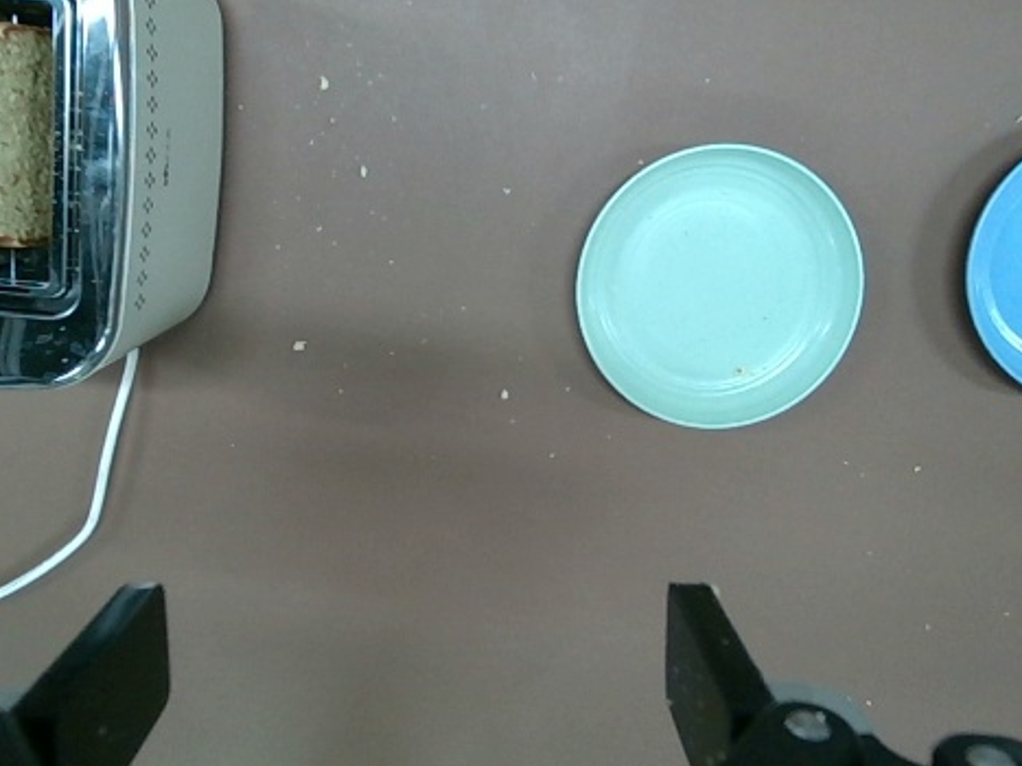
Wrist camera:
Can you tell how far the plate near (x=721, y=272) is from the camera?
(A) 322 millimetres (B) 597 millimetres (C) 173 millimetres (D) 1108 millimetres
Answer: (B) 597 millimetres
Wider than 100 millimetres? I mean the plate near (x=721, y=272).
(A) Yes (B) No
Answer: (A) Yes
